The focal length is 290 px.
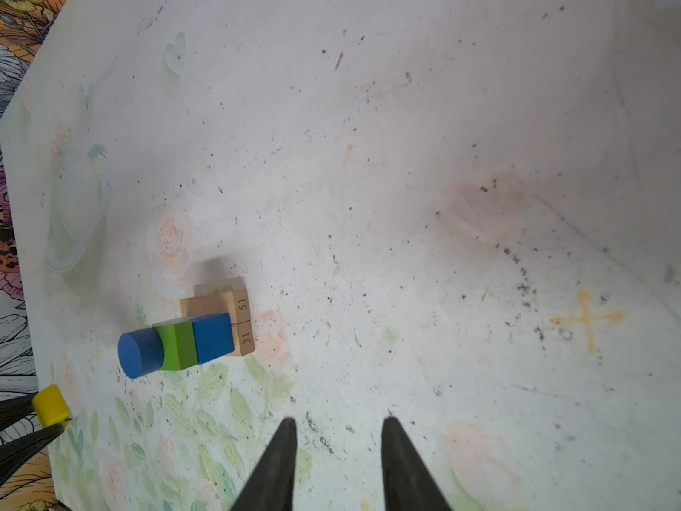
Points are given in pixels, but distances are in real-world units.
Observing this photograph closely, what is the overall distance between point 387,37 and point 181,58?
202mm

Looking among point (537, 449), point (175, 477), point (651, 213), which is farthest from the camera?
point (175, 477)

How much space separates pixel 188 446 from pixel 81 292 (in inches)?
11.10

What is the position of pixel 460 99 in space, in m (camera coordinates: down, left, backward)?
(-0.075, -0.062, -0.152)

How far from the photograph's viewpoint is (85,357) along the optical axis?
419 millimetres

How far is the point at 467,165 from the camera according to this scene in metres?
0.15

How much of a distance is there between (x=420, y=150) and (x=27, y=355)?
2.738 ft

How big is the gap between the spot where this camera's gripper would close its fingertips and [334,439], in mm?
128

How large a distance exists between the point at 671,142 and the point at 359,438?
0.21 metres

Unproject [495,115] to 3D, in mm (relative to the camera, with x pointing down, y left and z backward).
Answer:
(-64, -76, -145)

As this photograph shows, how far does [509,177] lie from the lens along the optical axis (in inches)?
5.61

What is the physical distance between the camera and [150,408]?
33.0 centimetres

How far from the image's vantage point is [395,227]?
0.17m

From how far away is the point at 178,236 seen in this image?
284mm

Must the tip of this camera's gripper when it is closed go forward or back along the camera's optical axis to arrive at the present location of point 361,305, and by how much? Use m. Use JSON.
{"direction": "forward", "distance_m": 0.094}

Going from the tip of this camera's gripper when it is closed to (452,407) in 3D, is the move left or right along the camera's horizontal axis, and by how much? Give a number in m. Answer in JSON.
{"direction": "right", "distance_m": 0.065}

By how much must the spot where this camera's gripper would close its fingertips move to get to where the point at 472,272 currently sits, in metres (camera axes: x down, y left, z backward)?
(-0.046, -0.071, -0.060)

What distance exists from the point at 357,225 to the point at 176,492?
0.36 m

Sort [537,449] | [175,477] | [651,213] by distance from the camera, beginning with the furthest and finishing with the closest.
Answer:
[175,477] → [537,449] → [651,213]

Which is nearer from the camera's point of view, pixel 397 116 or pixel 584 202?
pixel 584 202

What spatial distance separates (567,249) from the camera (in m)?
0.13

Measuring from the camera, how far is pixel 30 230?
511 mm

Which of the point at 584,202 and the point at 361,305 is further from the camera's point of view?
the point at 361,305

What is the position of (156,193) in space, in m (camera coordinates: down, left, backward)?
(-0.060, 0.191, -0.300)

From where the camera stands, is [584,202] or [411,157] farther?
[411,157]

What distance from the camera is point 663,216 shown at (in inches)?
4.57

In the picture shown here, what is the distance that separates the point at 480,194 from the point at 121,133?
37.8 centimetres
